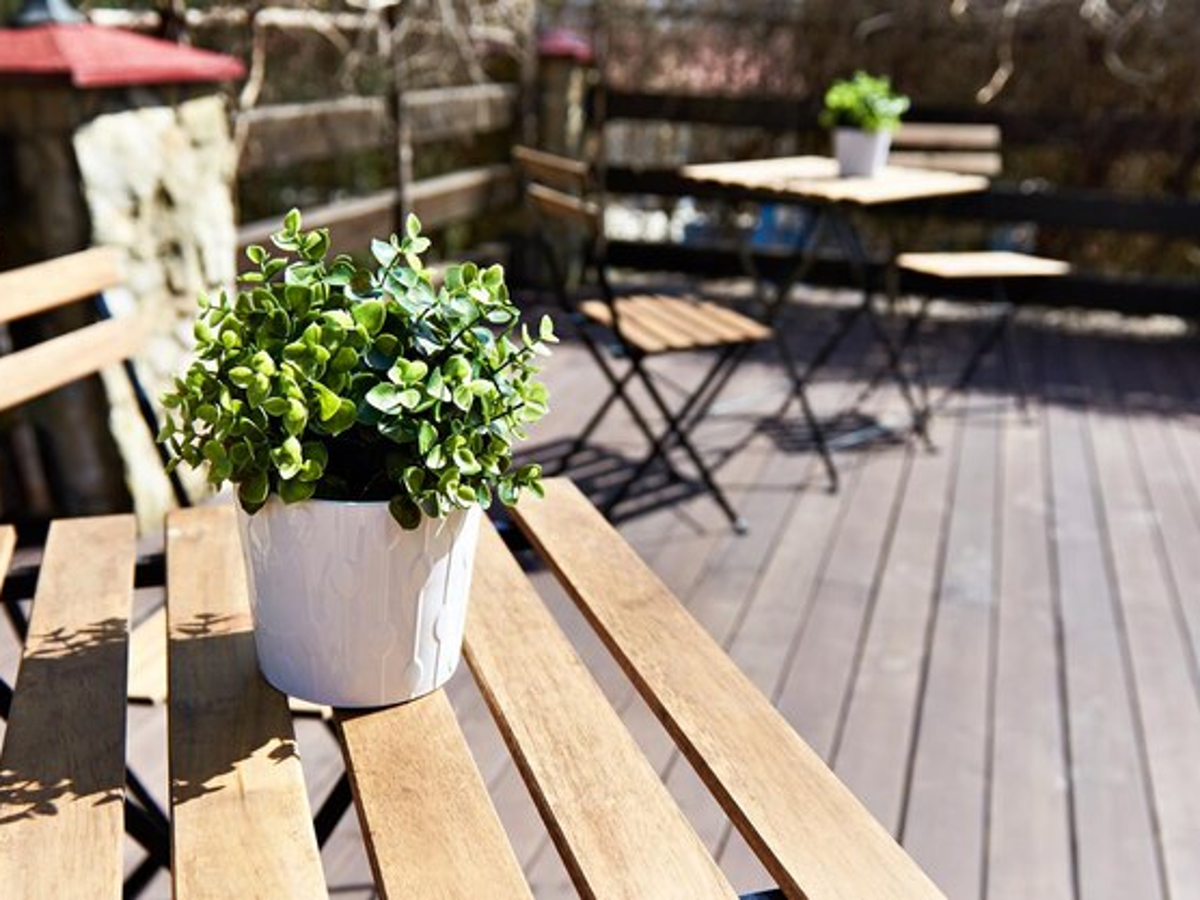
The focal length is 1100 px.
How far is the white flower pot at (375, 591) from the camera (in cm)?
87.9
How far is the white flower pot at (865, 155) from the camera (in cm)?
318.2
